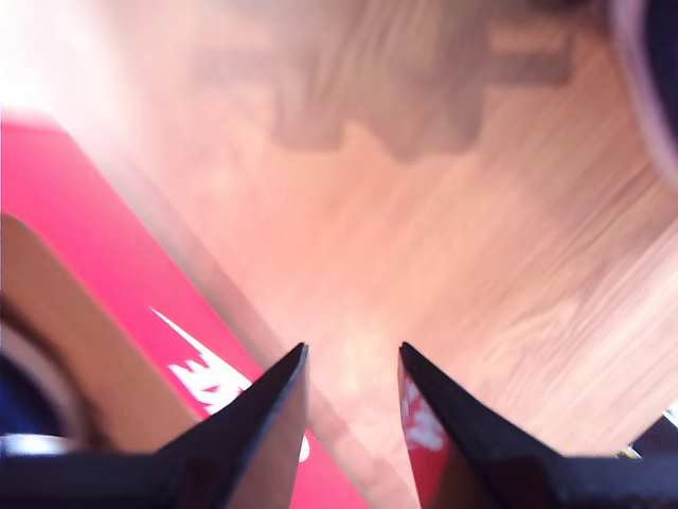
### Depth order question: does the spot at pixel (233, 171) come after the spot at pixel (453, 439) going away from the camera?
yes

### Is the spot at pixel (541, 108) at less than 10 cm from the camera?
no

### Tell me the distance from the viewpoint to the spot at pixel (410, 243).
28.0 cm

### The spot at pixel (233, 171) and the spot at pixel (410, 243): distance?
11.1 cm

### Checking: how far is the spot at pixel (203, 304) from my camera right now?
28.8 cm

### Camera-to-spot at pixel (598, 186) range?
26.6 cm

### How far is it from the spot at pixel (541, 108) over to the spot at pixel (598, 186)?
5.3 cm

### How far off is the spot at pixel (267, 66) from whoever took this picture?
26.4 cm

